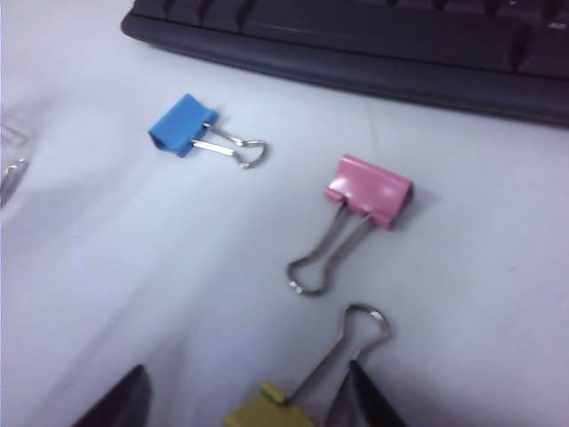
1. In the end effector frame, what up/down move lines me up with the yellow clip near (265, 409)?
Down 1.6 centimeters
